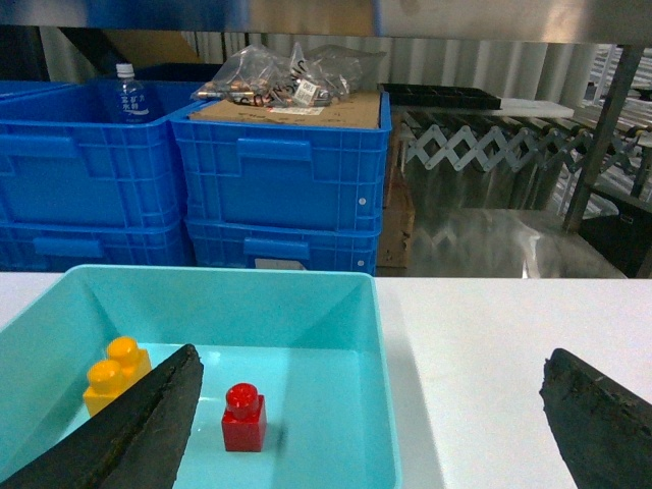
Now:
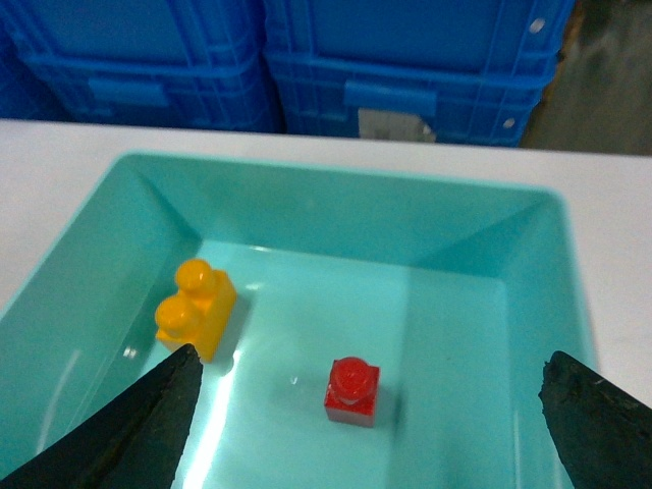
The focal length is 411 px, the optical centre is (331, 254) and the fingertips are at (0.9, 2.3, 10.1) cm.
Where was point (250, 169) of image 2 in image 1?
[170, 273]
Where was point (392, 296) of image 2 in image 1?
[277, 366]
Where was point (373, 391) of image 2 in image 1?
[258, 408]
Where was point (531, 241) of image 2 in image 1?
[362, 316]
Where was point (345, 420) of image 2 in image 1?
[239, 448]
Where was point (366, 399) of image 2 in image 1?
[253, 413]
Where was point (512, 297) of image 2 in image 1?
[362, 360]
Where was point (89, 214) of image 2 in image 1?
[34, 313]
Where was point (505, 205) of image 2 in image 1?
[340, 287]
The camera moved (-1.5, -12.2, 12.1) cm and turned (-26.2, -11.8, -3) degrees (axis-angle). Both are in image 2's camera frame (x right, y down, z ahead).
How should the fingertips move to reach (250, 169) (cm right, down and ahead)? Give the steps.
In image 1: (170, 273)
Lens distortion: small
With the camera's turn undone = (170, 273) rotated by (26.2, 11.8, 3) degrees = (257, 72)
Disparity in y = 72 - 169 = -97 px
Pixels from centre = 72 - 254 = -182 px
Depth = (focal length · move down - pixels from centre · move ahead) / disparity = (411 · (-12.2) - (-182) · 12.1) / (-97) = (-5014.2 - (-2202.2)) / (-97) = -2812 / (-97) = 29.0 cm
Right of the camera = (x - centre x) · depth / focal length = (250 - 331) · 29.0 / 411 = -5.7 cm
Down from the camera = (y - centre y) · depth / focal length = (169 - 254) · 29.0 / 411 = -6.0 cm
From the fingertips = (right, down, depth) - fingertips = (-5.7, -6.0, 29.0) - (0.9, 2.3, 10.1) = (-6.6, -8.3, 18.9) cm
Between the fingers? no
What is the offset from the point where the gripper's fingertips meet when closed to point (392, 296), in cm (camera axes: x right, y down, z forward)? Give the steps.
In image 1: (277, 366)
Lens distortion: small
With the camera's turn undone = (277, 366) rotated by (26.2, 11.8, 3) degrees = (363, 173)
Disparity in y = 173 - 296 = -123 px
Pixels from centre = 173 - 254 = -81 px
Depth = (focal length · move down - pixels from centre · move ahead) / disparity = (411 · (-12.2) - (-81) · 12.1) / (-123) = (-5014.2 - (-980.1)) / (-123) = -4034.1 / (-123) = 32.8 cm
Right of the camera = (x - centre x) · depth / focal length = (392 - 331) · 32.8 / 411 = 4.9 cm
Down from the camera = (y - centre y) · depth / focal length = (296 - 254) · 32.8 / 411 = 3.4 cm
From the fingertips = (right, down, depth) - fingertips = (4.9, 3.4, 32.8) - (0.9, 2.3, 10.1) = (4.0, 1.1, 22.7) cm
Between the fingers? no
